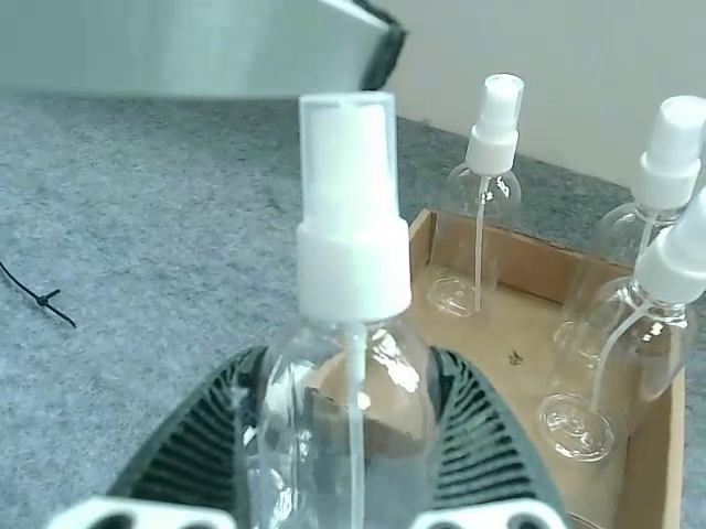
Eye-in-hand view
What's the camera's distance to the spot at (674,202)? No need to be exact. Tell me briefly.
It's 8in away.
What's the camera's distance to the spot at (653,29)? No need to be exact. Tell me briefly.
It's 14in away.
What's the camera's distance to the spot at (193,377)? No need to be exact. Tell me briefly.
It's 10in away.
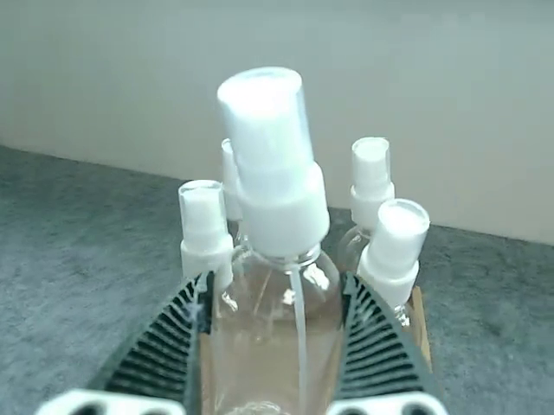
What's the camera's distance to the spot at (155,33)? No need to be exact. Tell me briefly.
It's 17in away.
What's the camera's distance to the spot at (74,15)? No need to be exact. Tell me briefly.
It's 17in away.
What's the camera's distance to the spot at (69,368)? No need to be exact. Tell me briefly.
It's 10in away.
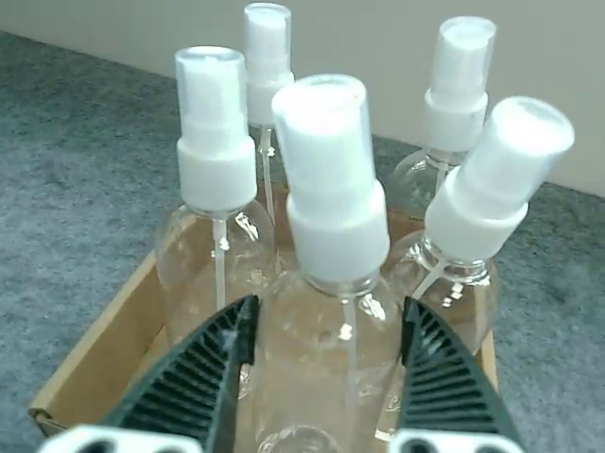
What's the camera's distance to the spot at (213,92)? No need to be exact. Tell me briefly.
It's 4in away.
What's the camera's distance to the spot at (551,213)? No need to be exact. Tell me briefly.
It's 13in away.
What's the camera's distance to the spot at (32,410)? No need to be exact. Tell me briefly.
It's 5in away.
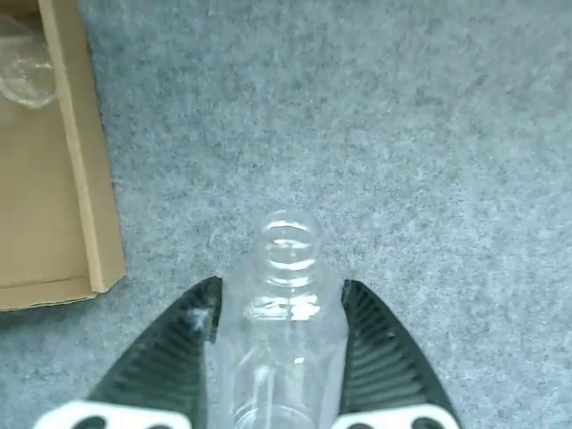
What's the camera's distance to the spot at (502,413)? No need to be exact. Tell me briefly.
It's 10in away.
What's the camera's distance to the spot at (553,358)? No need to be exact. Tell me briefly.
It's 10in away.
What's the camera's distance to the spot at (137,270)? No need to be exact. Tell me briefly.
It's 10in away.
